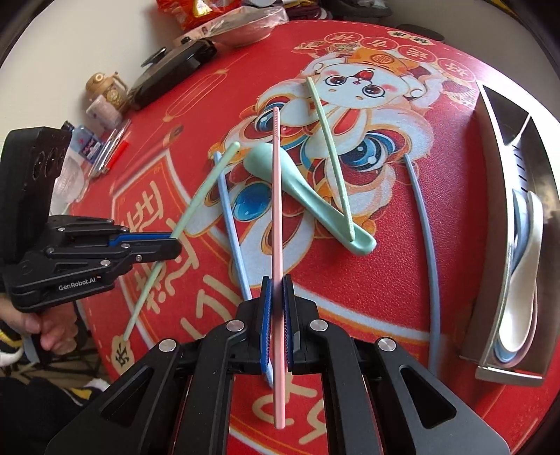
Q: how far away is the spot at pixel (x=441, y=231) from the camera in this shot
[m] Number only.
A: 0.124
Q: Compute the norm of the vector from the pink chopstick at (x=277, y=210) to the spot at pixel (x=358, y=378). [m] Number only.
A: 0.111
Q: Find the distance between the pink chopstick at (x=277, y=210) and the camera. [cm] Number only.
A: 14.3
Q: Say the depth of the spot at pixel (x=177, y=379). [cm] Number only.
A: 5.9
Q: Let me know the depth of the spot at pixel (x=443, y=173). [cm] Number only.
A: 13.6
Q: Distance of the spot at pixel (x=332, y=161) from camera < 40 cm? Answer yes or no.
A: yes
